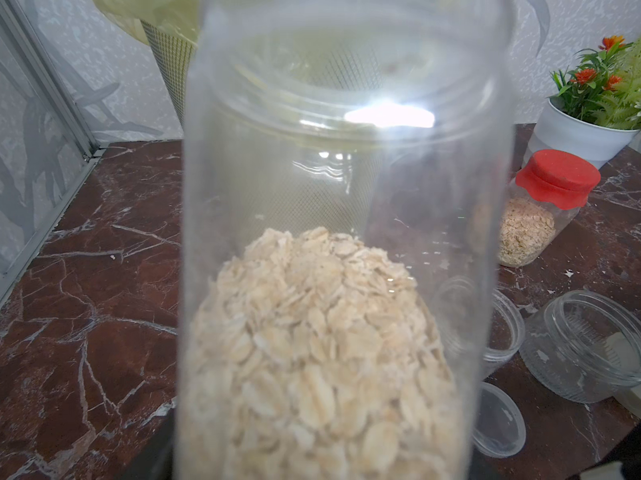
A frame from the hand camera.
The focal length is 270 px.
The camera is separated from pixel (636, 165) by fifty-six centimetres.
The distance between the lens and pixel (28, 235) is forty-two centimetres.
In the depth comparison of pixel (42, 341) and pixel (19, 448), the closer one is pixel (19, 448).
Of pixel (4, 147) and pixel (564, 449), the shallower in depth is pixel (564, 449).
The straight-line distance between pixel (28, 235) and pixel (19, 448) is thirty-four centimetres.
